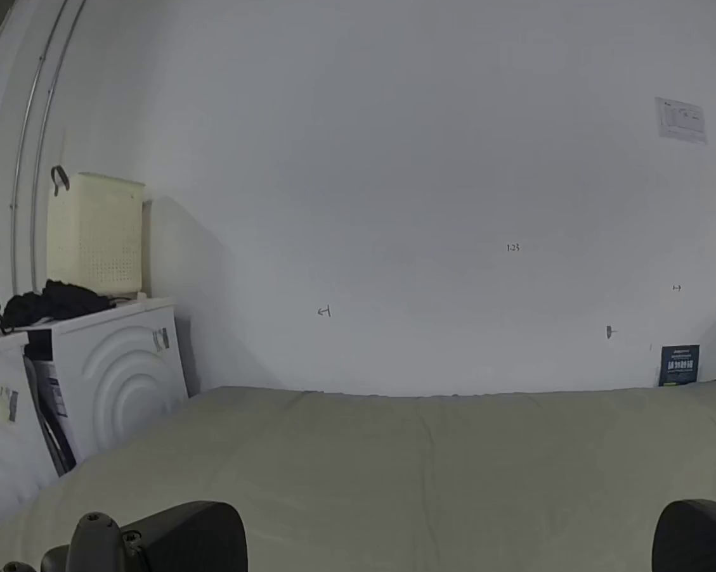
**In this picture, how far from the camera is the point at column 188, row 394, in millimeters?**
1511mm

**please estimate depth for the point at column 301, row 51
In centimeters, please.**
126.8cm

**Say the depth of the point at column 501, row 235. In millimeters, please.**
1094mm

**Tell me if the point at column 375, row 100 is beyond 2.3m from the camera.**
no

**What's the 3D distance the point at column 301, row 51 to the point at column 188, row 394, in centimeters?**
149.9cm

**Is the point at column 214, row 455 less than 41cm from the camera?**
no

